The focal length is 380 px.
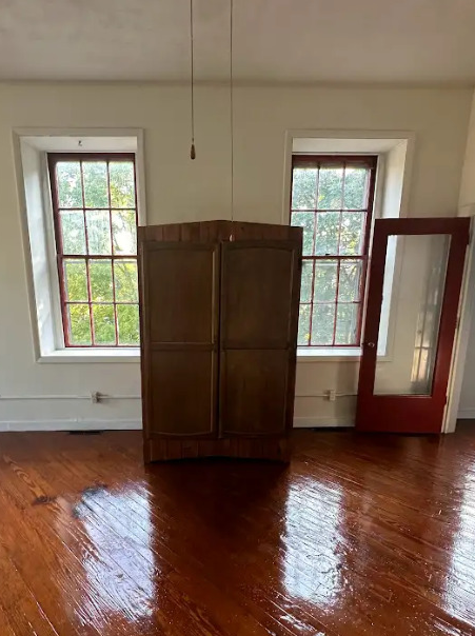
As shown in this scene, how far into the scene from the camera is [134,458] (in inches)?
118

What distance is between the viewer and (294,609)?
1713 mm

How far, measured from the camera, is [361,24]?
97.7 inches

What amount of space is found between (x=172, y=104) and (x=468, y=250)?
2.71 metres

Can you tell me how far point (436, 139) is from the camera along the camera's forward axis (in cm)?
345

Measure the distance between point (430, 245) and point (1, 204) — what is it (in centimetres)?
371

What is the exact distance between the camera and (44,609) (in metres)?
1.61

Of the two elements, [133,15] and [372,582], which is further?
[133,15]

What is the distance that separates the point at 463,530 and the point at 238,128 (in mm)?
3276

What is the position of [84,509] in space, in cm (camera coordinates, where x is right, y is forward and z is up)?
(-99, 233, -125)

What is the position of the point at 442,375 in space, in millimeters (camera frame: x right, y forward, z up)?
(1818, 3575, -534)

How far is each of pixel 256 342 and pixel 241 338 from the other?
0.38 ft

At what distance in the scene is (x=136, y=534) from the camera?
2119 mm

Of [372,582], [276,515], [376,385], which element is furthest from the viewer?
[376,385]

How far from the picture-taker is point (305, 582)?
1861 mm

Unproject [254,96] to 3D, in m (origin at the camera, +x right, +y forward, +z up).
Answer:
(0.12, 3.30, 1.78)

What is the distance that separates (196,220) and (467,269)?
2.31 meters

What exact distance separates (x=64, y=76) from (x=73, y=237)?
129cm

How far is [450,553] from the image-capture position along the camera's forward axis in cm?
213

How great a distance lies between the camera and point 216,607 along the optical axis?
5.55ft

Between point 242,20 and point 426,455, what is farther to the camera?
point 426,455

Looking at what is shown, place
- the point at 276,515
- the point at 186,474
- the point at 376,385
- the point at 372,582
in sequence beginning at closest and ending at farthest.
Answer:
the point at 372,582 < the point at 276,515 < the point at 186,474 < the point at 376,385

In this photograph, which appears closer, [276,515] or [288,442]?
[276,515]
